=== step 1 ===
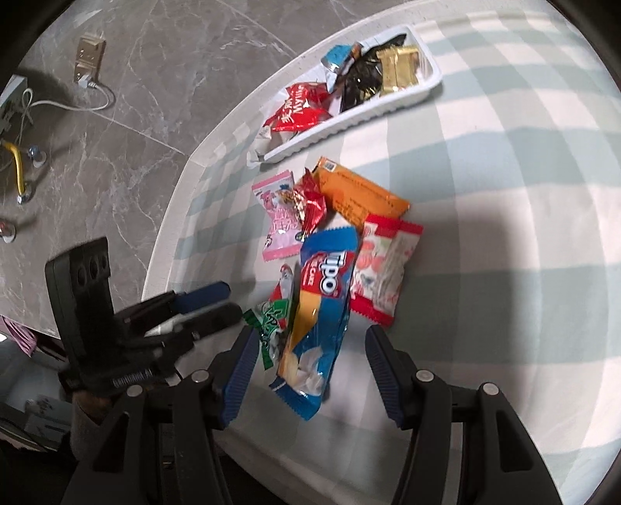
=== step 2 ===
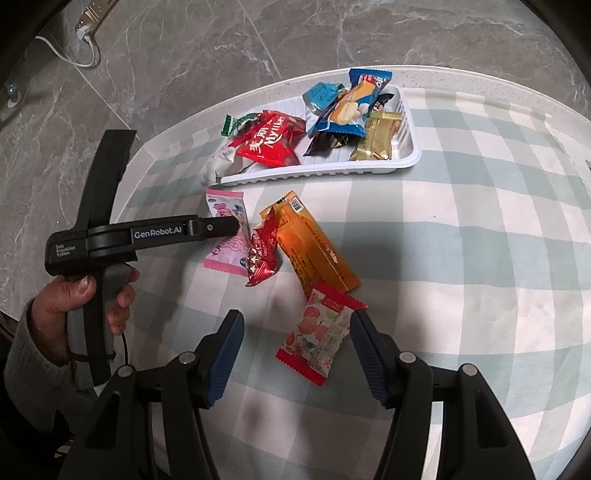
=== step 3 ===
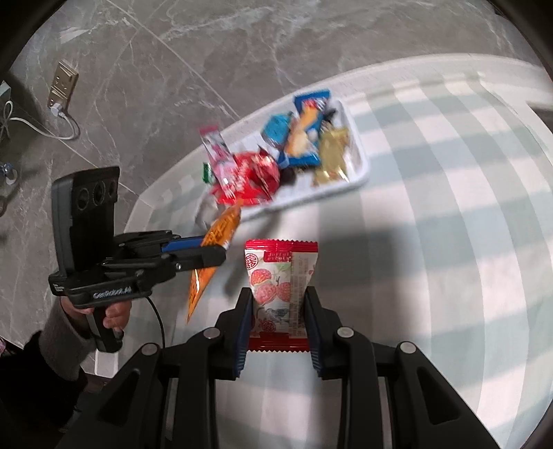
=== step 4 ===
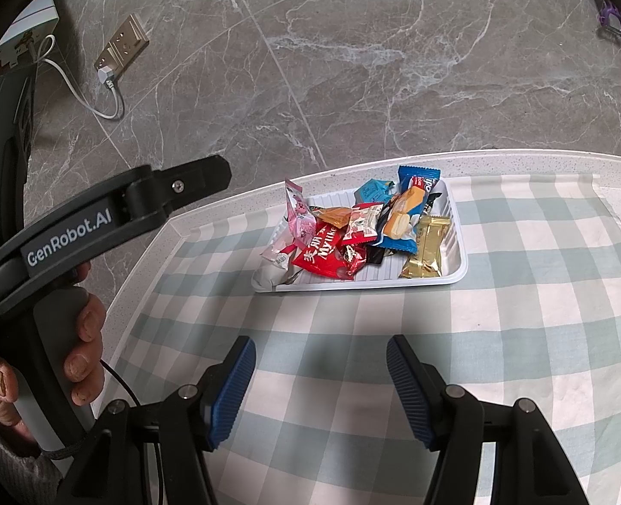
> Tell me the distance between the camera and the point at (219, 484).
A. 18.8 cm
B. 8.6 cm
A
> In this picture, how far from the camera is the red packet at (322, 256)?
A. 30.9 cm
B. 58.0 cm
A
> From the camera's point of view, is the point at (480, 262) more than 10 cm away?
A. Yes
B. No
A
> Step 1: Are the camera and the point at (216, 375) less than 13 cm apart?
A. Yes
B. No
A
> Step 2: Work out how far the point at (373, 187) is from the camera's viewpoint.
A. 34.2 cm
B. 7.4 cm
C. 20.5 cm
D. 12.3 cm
C
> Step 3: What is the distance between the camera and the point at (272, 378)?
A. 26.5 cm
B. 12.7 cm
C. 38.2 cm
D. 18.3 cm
D
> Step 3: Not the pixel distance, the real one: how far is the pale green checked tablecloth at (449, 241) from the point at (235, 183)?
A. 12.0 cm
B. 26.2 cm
B
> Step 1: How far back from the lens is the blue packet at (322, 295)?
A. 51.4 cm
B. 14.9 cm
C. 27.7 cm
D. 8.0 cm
B
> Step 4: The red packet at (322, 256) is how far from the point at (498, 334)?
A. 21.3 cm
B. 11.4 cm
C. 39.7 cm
A
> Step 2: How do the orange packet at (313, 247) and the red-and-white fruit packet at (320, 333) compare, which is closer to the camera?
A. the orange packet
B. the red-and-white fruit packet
B
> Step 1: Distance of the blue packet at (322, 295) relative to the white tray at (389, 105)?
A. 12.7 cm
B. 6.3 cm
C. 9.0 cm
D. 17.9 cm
D
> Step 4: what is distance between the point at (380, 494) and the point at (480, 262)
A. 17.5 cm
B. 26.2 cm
B
